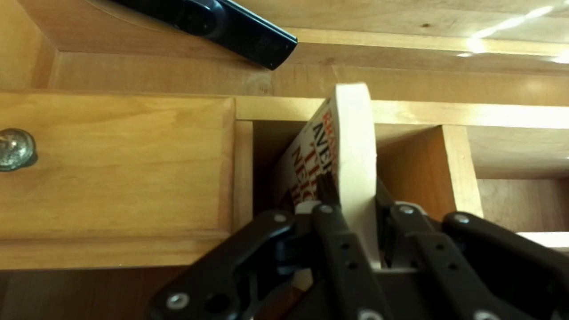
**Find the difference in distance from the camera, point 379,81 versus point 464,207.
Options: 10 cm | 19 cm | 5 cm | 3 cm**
19 cm

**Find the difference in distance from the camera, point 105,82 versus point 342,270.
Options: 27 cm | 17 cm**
27 cm

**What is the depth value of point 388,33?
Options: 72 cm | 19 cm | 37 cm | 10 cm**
37 cm

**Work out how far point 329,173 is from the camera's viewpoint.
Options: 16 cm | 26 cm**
16 cm

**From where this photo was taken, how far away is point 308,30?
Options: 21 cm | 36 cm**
36 cm

